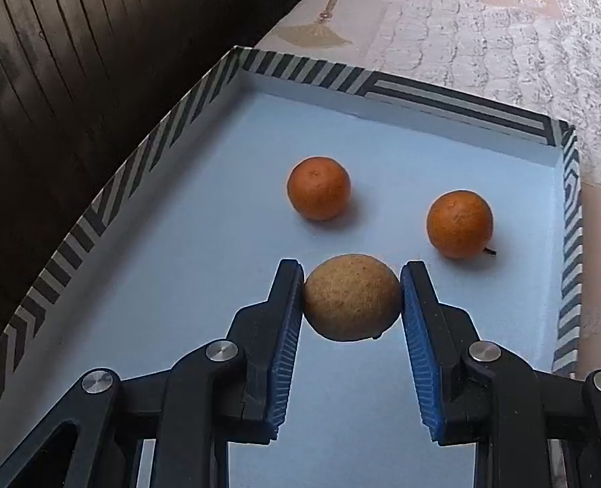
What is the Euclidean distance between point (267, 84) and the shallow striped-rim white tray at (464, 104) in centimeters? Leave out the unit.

13.1

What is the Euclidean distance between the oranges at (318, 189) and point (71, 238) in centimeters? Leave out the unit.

12.3

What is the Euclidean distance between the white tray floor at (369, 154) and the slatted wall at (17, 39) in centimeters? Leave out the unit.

25.8

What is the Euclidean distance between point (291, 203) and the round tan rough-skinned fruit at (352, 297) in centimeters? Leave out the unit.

12.1

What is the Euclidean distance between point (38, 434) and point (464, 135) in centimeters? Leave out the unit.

24.8

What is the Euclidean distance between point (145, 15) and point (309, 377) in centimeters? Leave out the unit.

34.4

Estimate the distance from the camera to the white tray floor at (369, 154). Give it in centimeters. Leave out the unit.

23.8

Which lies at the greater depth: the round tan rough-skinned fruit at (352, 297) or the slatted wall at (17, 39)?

slatted wall

